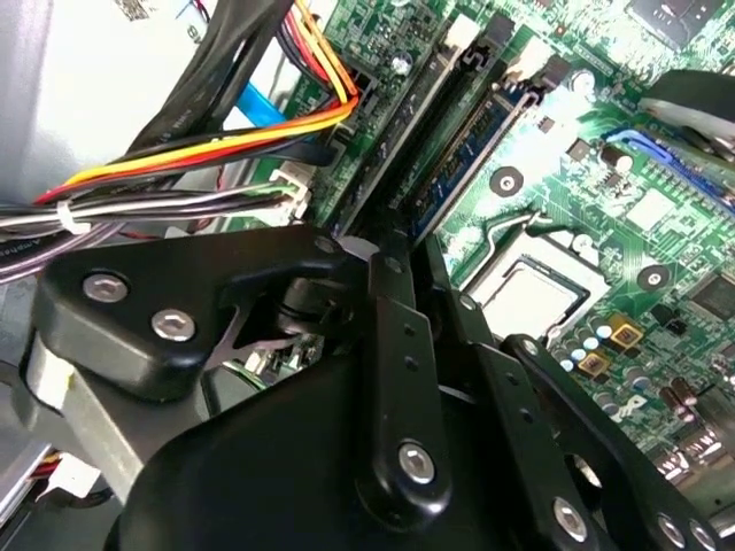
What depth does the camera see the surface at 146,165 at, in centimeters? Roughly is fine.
11 cm
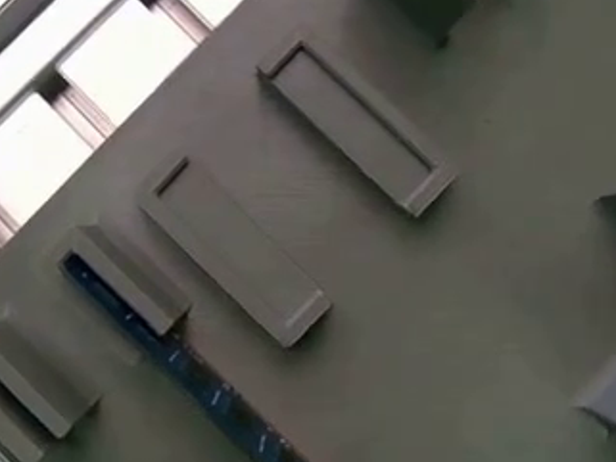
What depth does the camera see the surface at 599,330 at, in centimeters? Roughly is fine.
21 cm
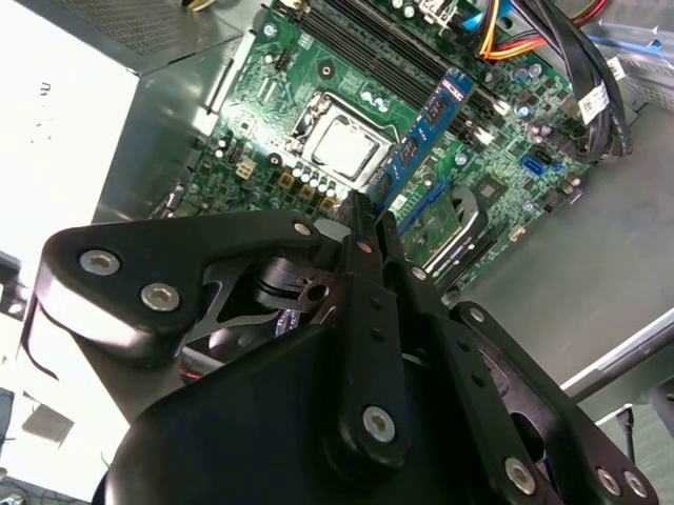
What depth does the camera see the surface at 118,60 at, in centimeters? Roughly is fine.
15 cm
